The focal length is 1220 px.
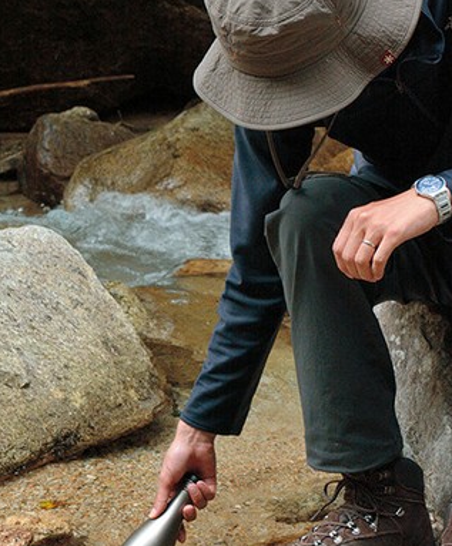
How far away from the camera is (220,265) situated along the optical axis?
19.2ft

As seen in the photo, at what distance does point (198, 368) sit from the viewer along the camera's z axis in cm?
421

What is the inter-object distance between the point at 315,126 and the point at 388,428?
62 centimetres

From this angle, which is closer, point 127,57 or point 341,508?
point 341,508

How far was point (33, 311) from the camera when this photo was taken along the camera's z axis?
346cm

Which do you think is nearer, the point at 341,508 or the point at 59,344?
the point at 341,508

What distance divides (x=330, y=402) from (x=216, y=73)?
0.68 metres

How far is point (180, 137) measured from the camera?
725 centimetres

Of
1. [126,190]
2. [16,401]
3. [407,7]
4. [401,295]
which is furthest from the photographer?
[126,190]

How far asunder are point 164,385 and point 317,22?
195 centimetres

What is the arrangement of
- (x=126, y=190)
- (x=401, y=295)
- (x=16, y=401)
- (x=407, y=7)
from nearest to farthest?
(x=407, y=7) < (x=401, y=295) < (x=16, y=401) < (x=126, y=190)

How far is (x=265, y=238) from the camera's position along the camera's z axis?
97.9 inches

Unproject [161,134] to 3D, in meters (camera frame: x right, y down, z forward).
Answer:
(-0.39, -0.84, 7.36)

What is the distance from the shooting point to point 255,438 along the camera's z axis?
356 cm

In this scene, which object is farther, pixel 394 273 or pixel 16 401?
pixel 16 401

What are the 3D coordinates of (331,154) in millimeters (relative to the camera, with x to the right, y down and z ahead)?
(596, -669, 6878)

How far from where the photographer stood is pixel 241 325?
100.0 inches

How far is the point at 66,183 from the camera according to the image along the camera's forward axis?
7.47 meters

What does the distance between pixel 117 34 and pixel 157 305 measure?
3.55 meters

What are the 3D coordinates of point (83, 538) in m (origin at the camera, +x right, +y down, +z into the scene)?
(-0.33, 0.62, 2.84)

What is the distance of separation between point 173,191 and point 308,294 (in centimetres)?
465

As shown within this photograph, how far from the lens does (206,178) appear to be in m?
7.01

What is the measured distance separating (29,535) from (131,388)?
854 mm
